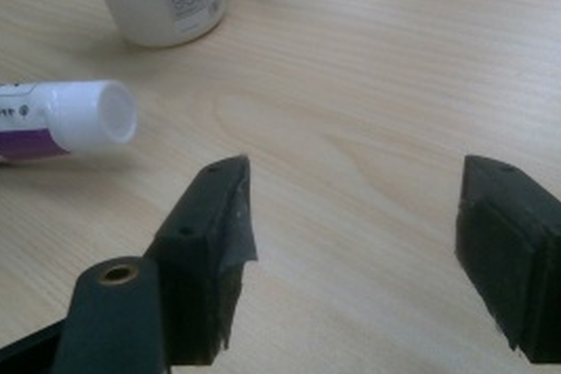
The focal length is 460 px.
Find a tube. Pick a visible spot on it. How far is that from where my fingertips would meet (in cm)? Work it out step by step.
Where the fingertips would meet: at (350, 194), depth ~ 11.2 cm
Tube: at (1, 122), depth ~ 19.2 cm
Ahead = object depth - fingertip depth = 19.2 - 11.2 = 8.0 cm
Right of the fingertips ~ -14.2 cm
Down from the fingertips ~ -2.4 cm
Straight-line distance = sqrt(ahead**2 + right**2 + down**2) = sqrt(8.0**2 + (-14.2)**2 + (-2.4)**2) = 16.5 cm
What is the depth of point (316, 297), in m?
0.150
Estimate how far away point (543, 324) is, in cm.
7.3
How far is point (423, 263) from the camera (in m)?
0.153
